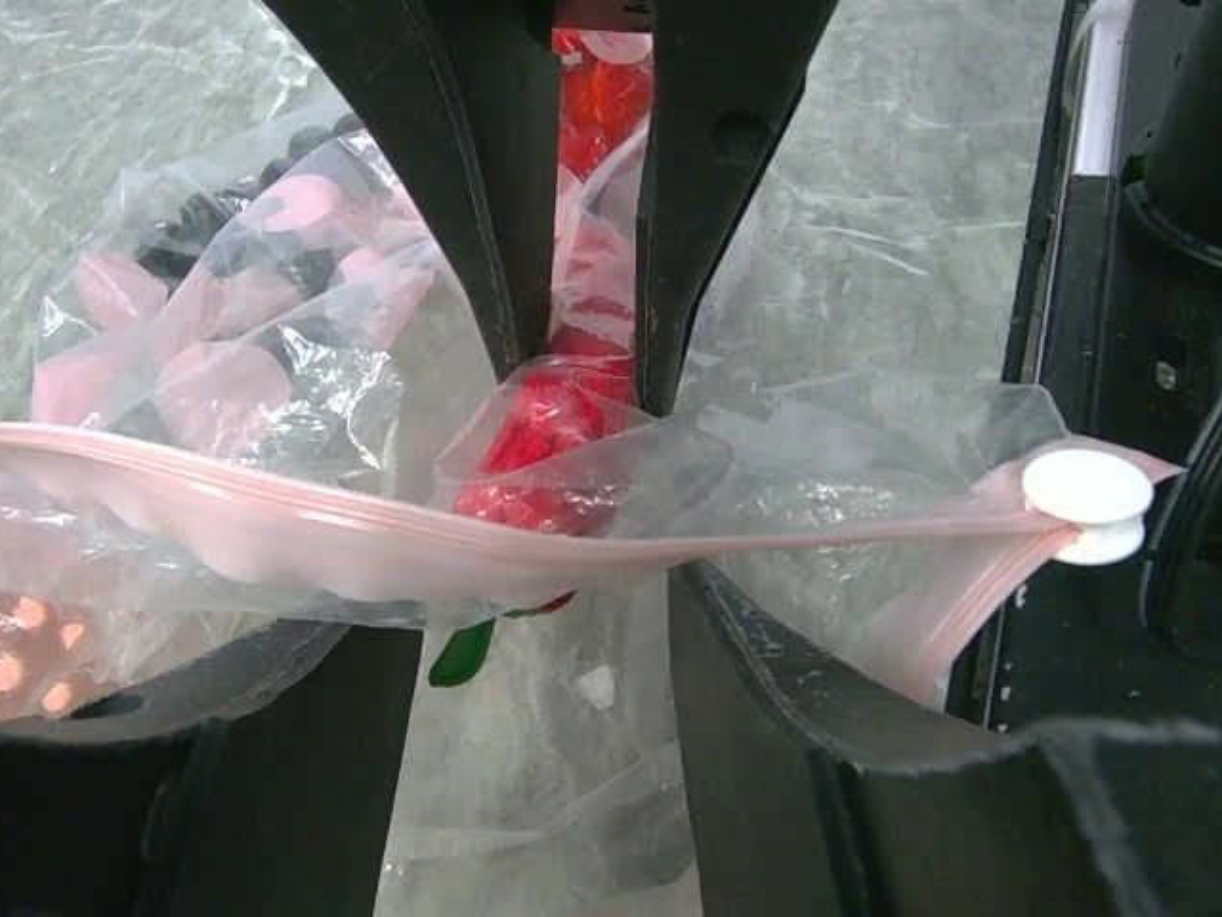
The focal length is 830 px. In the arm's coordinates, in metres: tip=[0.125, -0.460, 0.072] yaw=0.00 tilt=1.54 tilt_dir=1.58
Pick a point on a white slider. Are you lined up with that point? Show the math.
White slider: pixel (1085, 486)
Where the gripper would land if lowered straight down: (546, 560)
Error right in the picture: about 0.082 m
Error up in the picture: about -0.011 m (measured in the arm's xy plane; from this camera angle, the point appears above the landing spot)
Picture right, in the arm's axes = (cos(yaw), sin(yaw)) = (cos(0.00), sin(0.00)) = (1.000, 0.000)
Picture up, in the arm's axes = (-sin(yaw), cos(yaw)) = (0.000, 1.000)
Move = error right * picture right + error up * picture up = 0.082 * (1.000, 0.000) + (-0.011) * (0.000, 1.000) = (0.082, -0.011) m
New position = tip + move = (0.125, -0.460) + (0.082, -0.011) = (0.207, -0.471) m
Distance to move = sqrt(0.082^2 + (-0.011)^2) = 0.083 m
Lined up (within 0.02 m)? 0.083 >= 0.02, so no
